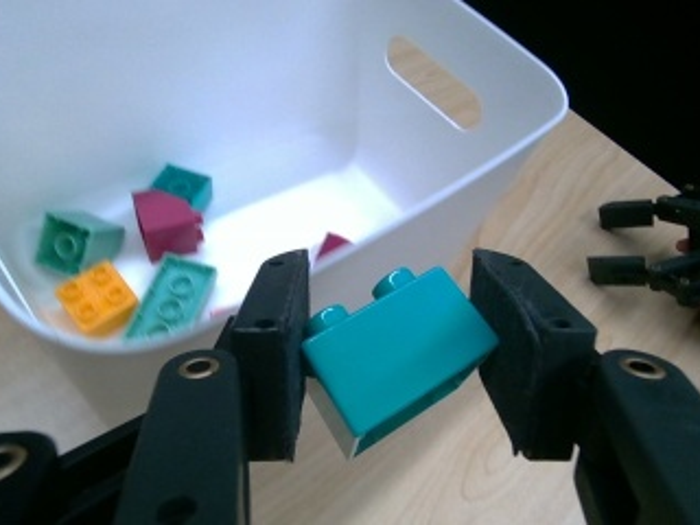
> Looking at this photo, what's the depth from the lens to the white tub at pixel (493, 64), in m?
It's about 0.265 meters away.
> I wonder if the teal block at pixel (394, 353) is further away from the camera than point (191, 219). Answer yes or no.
no
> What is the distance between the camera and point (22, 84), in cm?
Its depth is about 21.8 centimeters.
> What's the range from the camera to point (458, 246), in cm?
28.4 centimeters.
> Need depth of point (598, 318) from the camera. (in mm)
Around 358 millimeters.
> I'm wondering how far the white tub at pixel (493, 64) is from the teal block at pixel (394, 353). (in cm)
Straight line: 23.0 centimeters.
